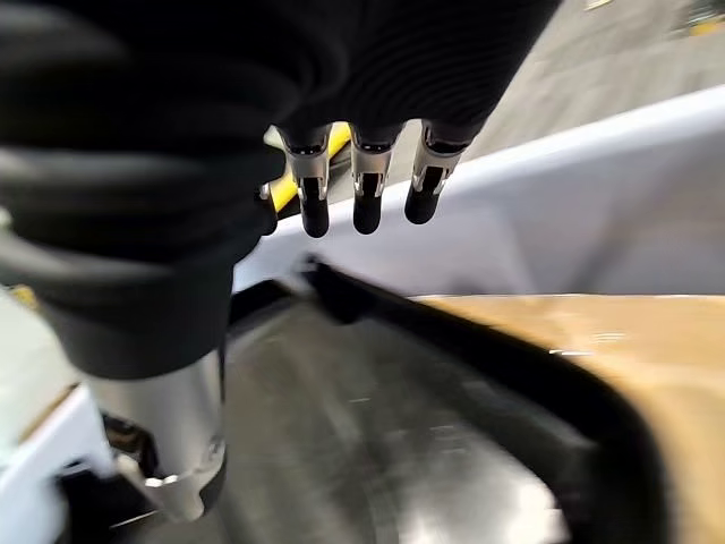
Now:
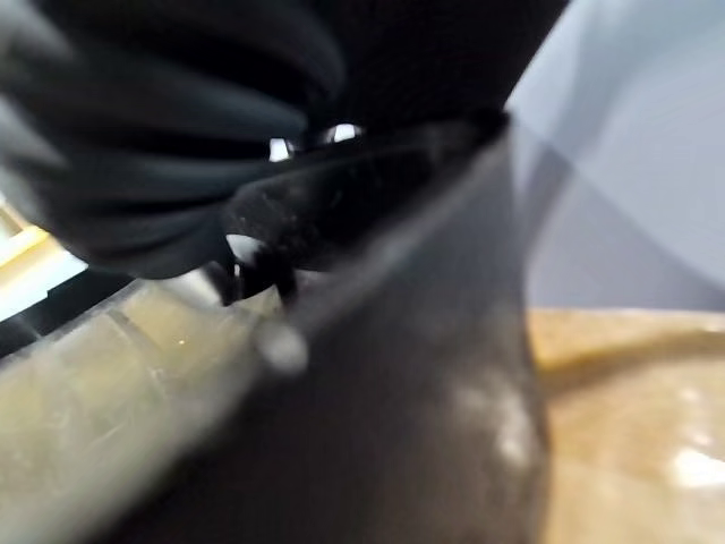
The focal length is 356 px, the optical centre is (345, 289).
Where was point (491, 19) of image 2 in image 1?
on the gripper
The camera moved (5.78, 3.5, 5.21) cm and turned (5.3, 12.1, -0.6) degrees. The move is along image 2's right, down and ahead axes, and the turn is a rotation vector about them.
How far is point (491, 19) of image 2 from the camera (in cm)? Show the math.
Match in image 1: it moves with the camera, so can't triangulate
Estimated depth ≈ 6.1 cm
